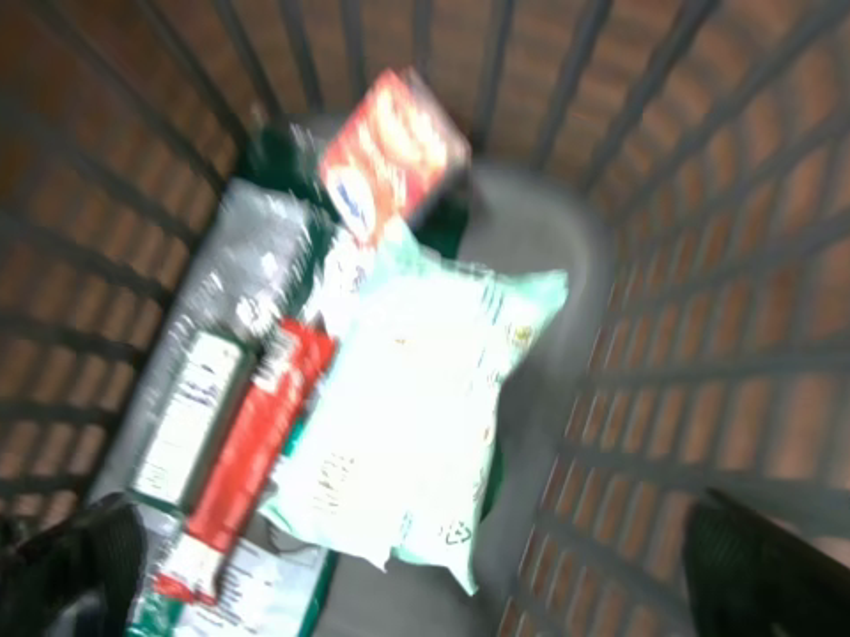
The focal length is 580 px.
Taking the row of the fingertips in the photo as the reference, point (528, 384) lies above it.
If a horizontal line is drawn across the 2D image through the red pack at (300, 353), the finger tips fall below it.
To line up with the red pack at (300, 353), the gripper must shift left.
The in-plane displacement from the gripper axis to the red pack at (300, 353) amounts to 0.06 meters to the left and 0.08 meters down.
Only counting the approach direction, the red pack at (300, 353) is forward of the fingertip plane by 0.19 meters.
